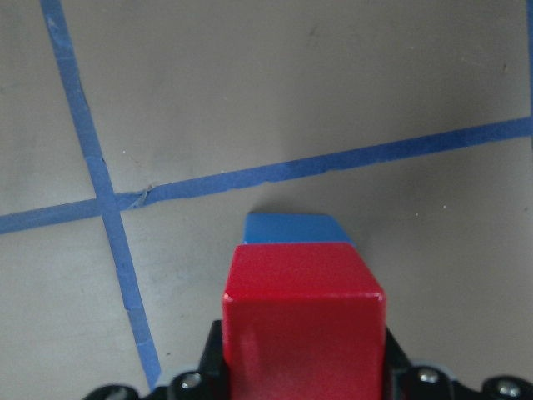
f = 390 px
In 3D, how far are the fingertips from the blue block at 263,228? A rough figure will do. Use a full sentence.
The Euclidean distance from the gripper fingertips to the blue block at 263,228 is 2 in.

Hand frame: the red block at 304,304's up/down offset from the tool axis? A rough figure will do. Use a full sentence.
In the wrist view, the vertical jog that puts the tool tip in line with the red block at 304,304 is 1 in up.

